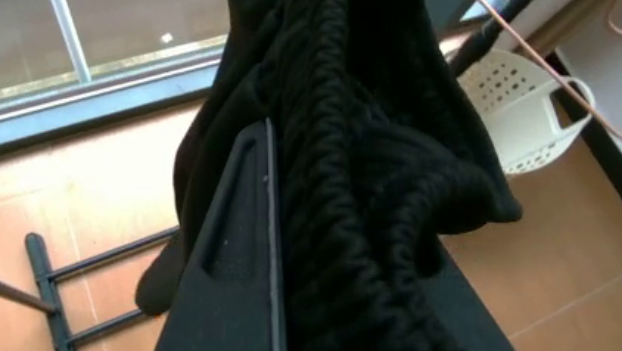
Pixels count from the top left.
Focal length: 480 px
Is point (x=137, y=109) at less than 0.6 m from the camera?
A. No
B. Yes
A
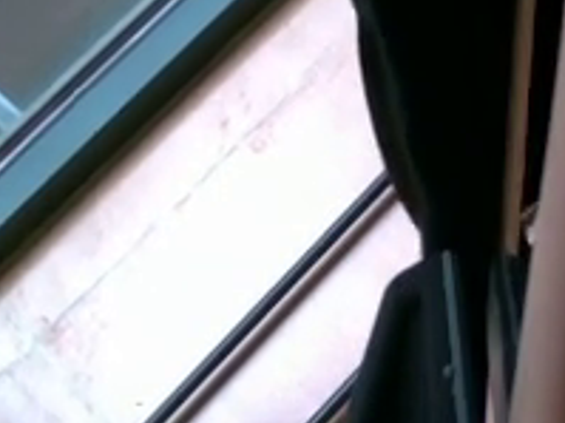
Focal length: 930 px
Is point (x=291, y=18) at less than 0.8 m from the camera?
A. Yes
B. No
B
